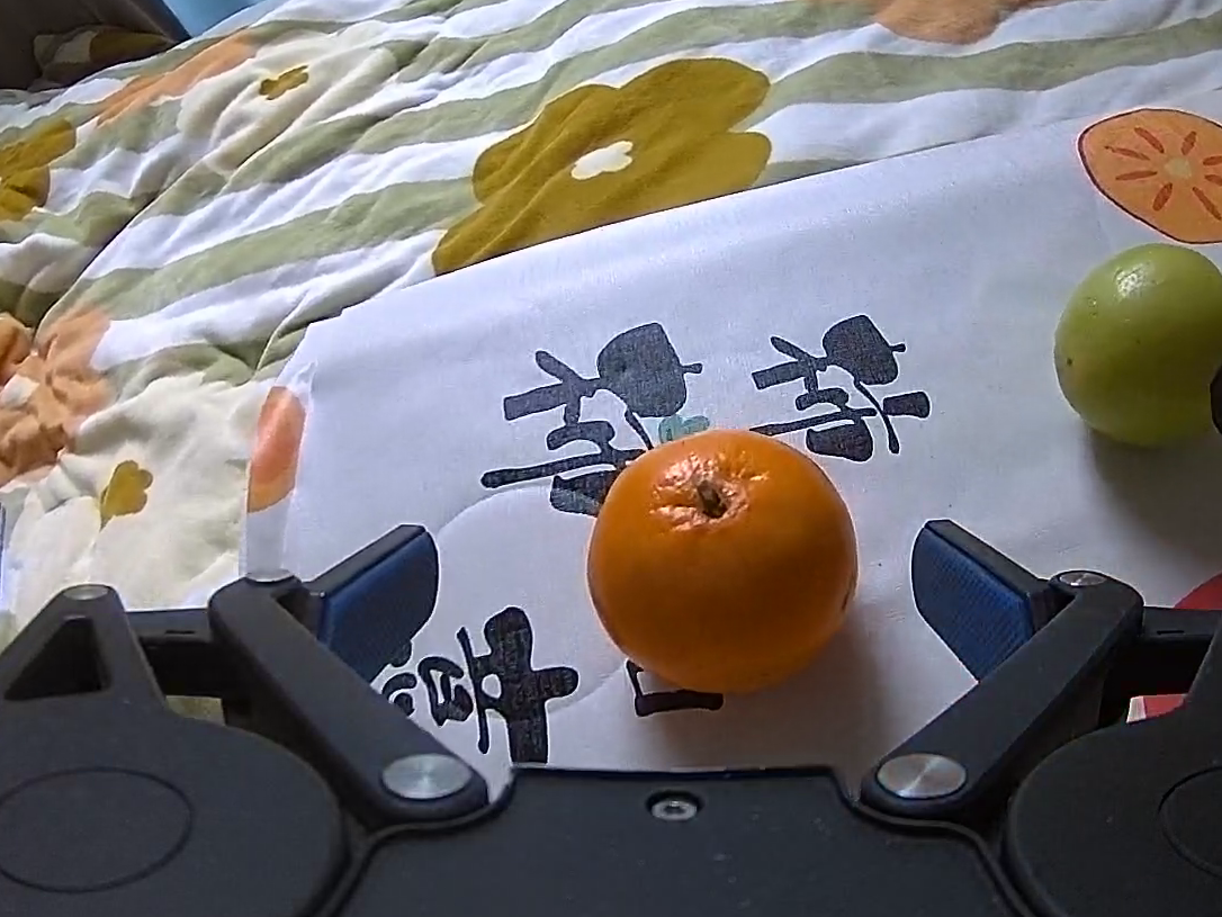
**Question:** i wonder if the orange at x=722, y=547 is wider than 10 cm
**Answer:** Nope.

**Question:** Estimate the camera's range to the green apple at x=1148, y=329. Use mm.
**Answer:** ~181 mm.

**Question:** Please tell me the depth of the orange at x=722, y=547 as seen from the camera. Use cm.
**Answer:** ~16.5 cm.

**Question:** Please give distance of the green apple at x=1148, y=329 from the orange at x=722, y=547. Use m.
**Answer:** ~0.116 m.

